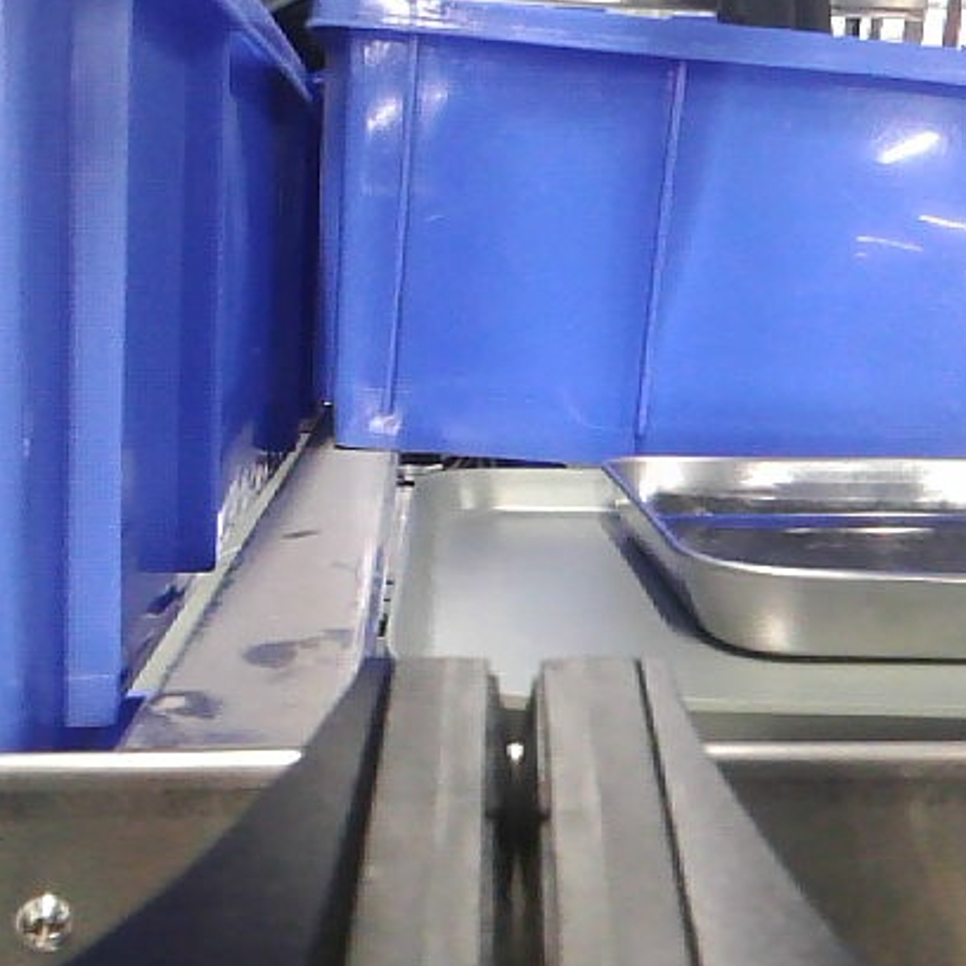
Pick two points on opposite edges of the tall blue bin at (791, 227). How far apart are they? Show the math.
True span ≈ 16.1 cm
Endpoints: (774, 453), (806, 33)
Apparent span = √((806 - 774)² + (453 - 33)²) = 421 px
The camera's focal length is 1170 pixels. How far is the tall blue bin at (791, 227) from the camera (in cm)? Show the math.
Depth = focal length × true span / apparent span = 1170 × 16.1 / 421 = 44.7 cm
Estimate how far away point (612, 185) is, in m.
0.44
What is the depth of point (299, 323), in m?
0.47
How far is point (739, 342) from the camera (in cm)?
45.6
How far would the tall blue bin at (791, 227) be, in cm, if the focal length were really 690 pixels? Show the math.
Depth = focal length × true span / apparent span = 690 × 16.1 / 421 = 26.4 cm
